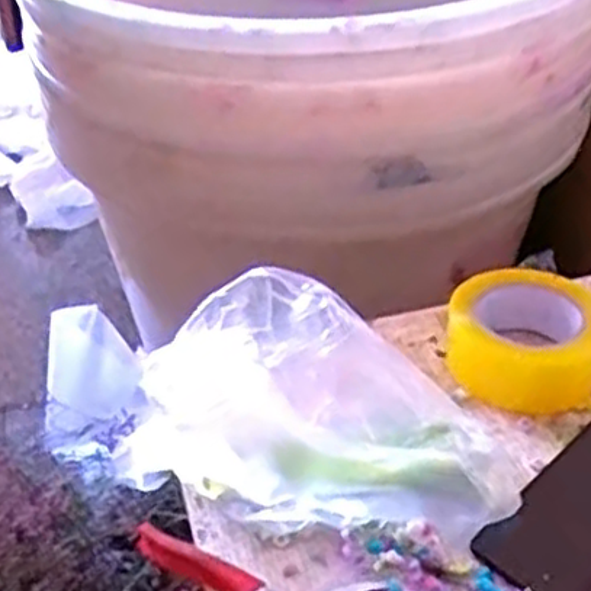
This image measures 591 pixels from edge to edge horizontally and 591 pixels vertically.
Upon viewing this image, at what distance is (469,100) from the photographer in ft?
3.013

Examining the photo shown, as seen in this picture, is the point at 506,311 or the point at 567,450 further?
the point at 506,311

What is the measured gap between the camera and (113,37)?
0.894m

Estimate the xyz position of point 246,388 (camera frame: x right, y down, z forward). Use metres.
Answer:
(-0.033, 0.061, 0.617)

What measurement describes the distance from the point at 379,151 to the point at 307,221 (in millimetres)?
133

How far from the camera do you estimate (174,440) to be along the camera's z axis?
594 mm

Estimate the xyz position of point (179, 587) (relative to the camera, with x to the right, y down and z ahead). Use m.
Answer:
(-0.135, 0.337, 1.087)

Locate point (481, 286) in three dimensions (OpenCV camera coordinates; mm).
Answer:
(152, -8, 767)

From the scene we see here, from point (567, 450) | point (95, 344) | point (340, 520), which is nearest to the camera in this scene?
point (340, 520)

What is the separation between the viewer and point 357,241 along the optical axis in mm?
1019

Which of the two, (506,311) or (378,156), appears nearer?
(506,311)

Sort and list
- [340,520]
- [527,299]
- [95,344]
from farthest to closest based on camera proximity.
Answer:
[95,344], [527,299], [340,520]

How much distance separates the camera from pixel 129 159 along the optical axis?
1.084 meters

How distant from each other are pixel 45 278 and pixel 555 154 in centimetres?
108.6

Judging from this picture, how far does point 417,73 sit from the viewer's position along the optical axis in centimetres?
87.9

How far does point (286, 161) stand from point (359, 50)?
15.9 cm

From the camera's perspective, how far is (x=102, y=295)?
71.33 inches

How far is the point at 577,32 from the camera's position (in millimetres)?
997

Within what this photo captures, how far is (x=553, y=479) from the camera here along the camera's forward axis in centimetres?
65.2

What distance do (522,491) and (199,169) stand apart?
550 millimetres

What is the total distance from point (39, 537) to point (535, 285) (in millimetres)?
637

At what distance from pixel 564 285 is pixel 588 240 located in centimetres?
78.3

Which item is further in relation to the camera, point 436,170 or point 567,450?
point 436,170
